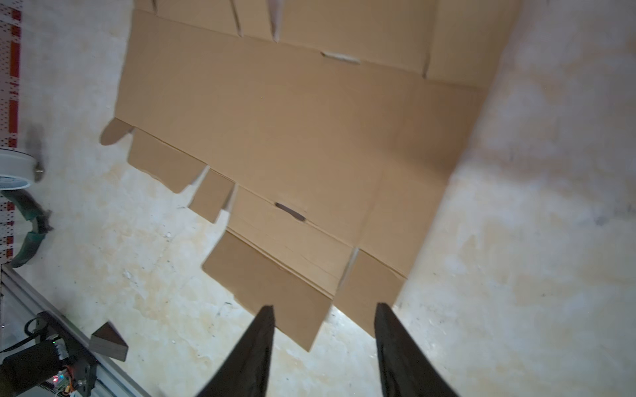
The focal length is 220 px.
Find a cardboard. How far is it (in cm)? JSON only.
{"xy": [239, 266], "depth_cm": 26.0}
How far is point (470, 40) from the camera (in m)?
0.166
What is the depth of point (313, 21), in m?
0.212
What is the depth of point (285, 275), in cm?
23.7
